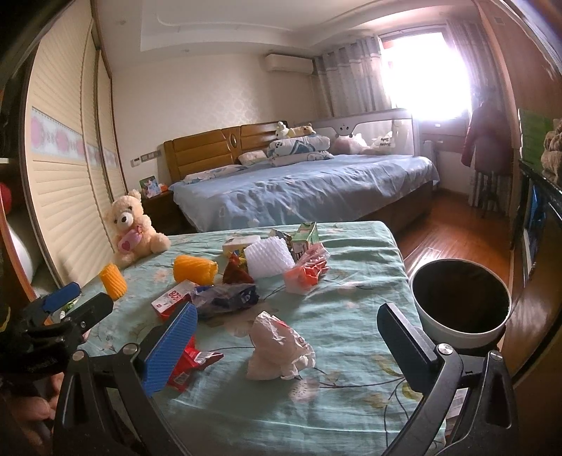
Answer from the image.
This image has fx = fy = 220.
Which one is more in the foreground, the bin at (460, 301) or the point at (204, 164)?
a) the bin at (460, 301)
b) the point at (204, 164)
a
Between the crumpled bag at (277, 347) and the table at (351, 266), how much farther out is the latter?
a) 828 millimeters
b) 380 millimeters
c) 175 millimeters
c
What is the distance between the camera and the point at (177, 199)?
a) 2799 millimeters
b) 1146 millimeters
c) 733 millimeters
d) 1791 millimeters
d
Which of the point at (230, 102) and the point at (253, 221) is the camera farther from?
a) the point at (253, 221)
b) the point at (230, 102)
b
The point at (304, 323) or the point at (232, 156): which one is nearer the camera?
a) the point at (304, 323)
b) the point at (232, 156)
a
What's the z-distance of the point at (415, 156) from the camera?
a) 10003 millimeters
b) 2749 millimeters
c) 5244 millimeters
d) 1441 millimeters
d
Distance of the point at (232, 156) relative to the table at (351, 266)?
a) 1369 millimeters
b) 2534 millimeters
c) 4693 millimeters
b
